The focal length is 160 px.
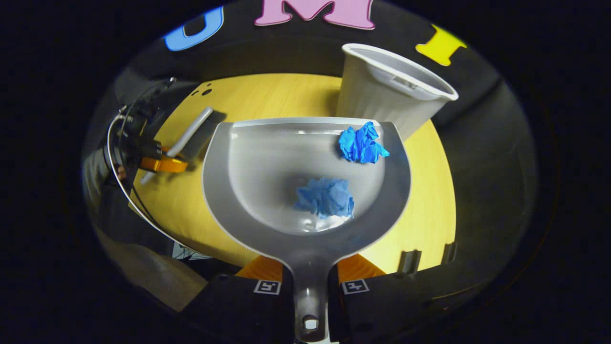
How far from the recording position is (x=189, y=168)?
1.192 feet

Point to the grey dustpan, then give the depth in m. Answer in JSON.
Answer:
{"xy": [305, 239], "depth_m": 0.137}

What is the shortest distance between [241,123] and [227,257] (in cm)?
32.0

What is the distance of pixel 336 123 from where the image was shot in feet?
0.545

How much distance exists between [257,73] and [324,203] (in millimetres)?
808

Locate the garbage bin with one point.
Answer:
(389,98)

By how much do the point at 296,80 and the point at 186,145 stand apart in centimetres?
56.9

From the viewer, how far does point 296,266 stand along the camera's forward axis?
0.311 ft

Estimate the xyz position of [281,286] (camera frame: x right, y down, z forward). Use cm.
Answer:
(-1.5, 7.3, 6.6)

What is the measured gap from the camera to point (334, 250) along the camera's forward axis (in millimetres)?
113

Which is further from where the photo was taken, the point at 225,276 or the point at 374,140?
the point at 374,140

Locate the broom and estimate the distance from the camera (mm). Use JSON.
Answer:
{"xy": [191, 136], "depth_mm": 209}

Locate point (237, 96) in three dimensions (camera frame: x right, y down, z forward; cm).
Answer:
(-28.8, -37.4, 50.7)

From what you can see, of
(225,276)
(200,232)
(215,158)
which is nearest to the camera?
(225,276)

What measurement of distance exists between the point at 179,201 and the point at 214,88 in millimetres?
652

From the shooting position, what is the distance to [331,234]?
0.140 meters

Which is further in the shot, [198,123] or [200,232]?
[200,232]

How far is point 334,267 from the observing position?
0.089 meters

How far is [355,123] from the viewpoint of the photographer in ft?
0.542

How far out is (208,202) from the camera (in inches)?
4.56
